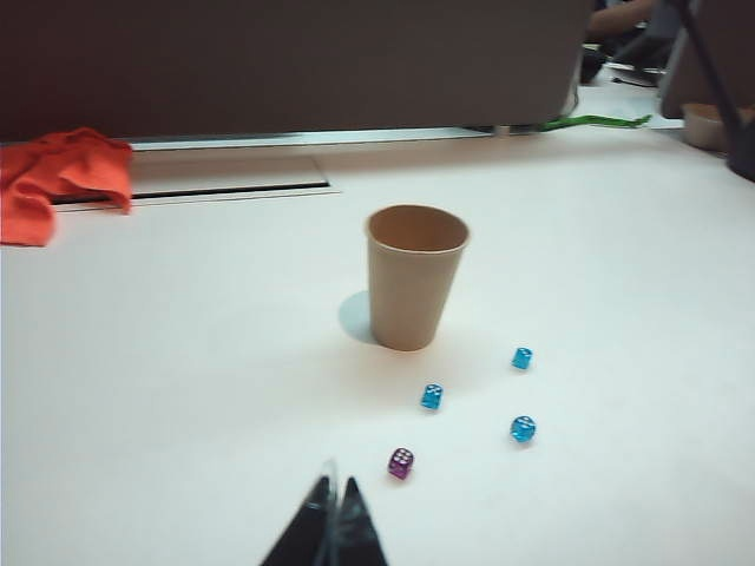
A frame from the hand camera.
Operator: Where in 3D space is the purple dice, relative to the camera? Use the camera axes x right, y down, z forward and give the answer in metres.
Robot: (0.008, 0.104, 0.309)
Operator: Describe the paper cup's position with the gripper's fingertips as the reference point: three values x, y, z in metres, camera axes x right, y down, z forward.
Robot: (0.027, -0.042, 0.267)
